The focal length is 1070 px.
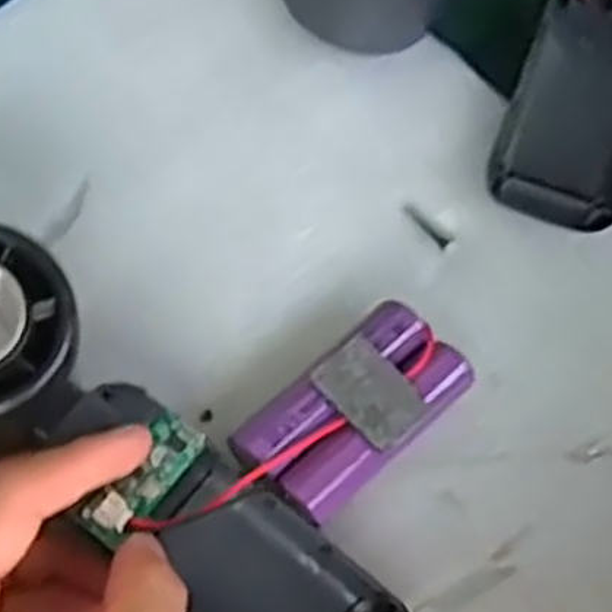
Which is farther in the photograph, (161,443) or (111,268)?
(111,268)

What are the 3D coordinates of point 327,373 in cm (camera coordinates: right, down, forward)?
(0.6, 1.9, 30.6)

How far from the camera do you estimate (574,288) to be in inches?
14.01

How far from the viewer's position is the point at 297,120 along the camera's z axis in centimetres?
35.7

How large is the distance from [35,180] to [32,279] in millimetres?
71

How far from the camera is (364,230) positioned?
35.2cm

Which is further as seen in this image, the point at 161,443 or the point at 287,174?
the point at 287,174

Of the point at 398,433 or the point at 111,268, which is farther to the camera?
the point at 111,268

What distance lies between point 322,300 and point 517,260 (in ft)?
0.211

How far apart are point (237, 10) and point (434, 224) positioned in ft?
0.312

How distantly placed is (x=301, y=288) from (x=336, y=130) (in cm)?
5.4

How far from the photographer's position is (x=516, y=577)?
0.309 meters

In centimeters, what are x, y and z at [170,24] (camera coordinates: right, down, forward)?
(-4.5, -9.1, 35.8)

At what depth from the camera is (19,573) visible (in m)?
0.280

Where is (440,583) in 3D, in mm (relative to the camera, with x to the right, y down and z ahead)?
(38, 78, 305)

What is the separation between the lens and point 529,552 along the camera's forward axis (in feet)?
1.026

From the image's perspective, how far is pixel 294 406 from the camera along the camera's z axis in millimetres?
303

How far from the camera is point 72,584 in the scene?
0.934ft

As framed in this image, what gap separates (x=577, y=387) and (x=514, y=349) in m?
0.022

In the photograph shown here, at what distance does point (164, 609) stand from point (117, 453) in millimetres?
41

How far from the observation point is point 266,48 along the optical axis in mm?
361
